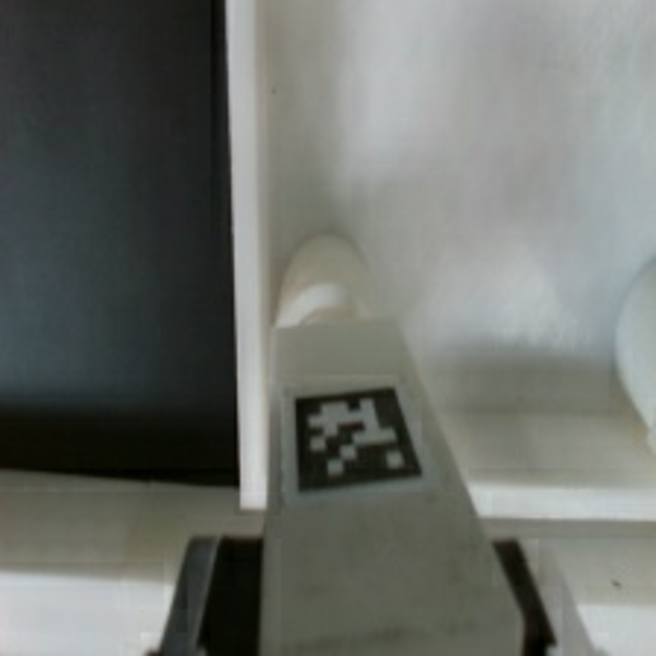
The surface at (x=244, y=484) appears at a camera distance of 13.4 centimeters.
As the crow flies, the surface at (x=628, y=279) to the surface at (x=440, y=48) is 7.7 centimeters.
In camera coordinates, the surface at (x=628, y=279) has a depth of 15.1 centimeters.
